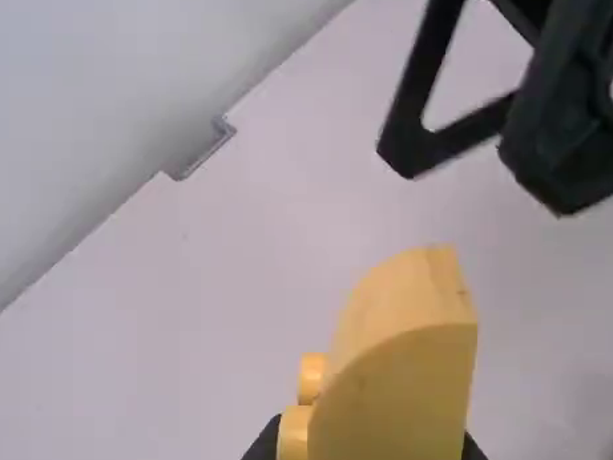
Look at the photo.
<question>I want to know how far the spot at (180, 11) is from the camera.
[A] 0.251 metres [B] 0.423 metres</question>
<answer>B</answer>
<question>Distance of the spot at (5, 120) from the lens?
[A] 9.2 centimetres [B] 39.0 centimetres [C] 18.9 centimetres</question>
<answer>B</answer>
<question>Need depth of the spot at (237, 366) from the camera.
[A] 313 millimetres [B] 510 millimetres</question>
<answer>A</answer>
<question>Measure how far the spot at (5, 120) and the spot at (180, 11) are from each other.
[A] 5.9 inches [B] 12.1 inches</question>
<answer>A</answer>
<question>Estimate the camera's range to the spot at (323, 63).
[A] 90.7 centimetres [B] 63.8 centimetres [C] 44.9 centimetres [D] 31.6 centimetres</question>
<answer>C</answer>
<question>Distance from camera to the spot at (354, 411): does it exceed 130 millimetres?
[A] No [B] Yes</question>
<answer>A</answer>
